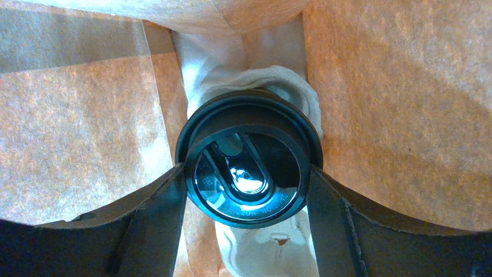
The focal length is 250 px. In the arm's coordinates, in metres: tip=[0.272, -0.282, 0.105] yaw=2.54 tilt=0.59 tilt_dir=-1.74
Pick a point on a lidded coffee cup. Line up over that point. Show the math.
Lidded coffee cup: pixel (250, 133)
Where the gripper would land: (248, 172)
Error right in the picture ≈ 0.003 m
Error up in the picture ≈ 0.028 m
Picture right, in the arm's axes = (cos(yaw), sin(yaw)) = (cos(2.54), sin(2.54)) = (-0.824, 0.566)
Picture up, in the arm's axes = (-sin(yaw), cos(yaw)) = (-0.566, -0.824)
Move = error right × picture right + error up × picture up = 0.003 × (-0.824, 0.566) + 0.028 × (-0.566, -0.824) = (-0.018, -0.021) m
New position = tip + move = (0.272, -0.282) + (-0.018, -0.021) = (0.254, -0.303) m
Distance to move = √((-0.018)² + (-0.021)²) = 0.028 m
Lined up already (within 0.02 m)? 0.028 ≥ 0.02, so no
